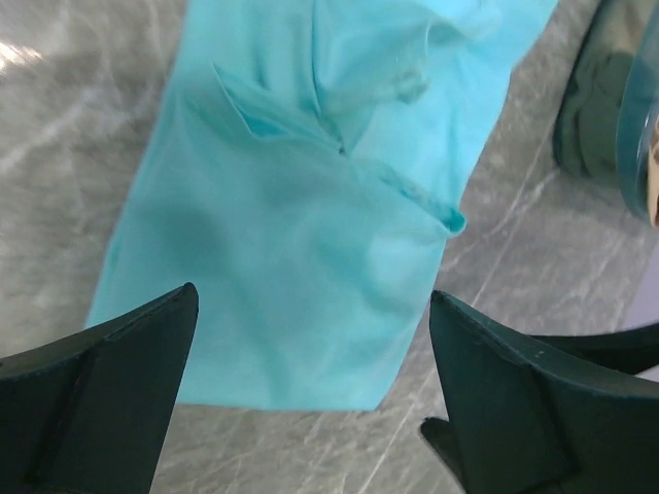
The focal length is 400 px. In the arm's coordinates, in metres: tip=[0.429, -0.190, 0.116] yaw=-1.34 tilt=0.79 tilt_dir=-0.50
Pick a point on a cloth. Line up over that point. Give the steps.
Cloth: pixel (323, 128)
Going straight down, the gripper lands at: (223, 235)
Offset right in the picture: about 0.063 m
Offset up in the picture: about 0.056 m
Picture right, in the arm's axes = (cos(yaw), sin(yaw)) = (cos(-1.34), sin(-1.34)) = (0.229, -0.973)
Picture up, in the arm's axes = (-sin(yaw), cos(yaw)) = (0.973, 0.229)
Move = offset right * picture right + offset up * picture up = 0.063 * (0.229, -0.973) + 0.056 * (0.973, 0.229) = (0.069, -0.048) m
Target = tip + move = (0.429, -0.190) + (0.069, -0.048) = (0.498, -0.238) m
Length of the move = sqrt(0.069^2 + (-0.048)^2) = 0.084 m
Lined up before moving (within 0.02 m)? 0.084 >= 0.02, so no
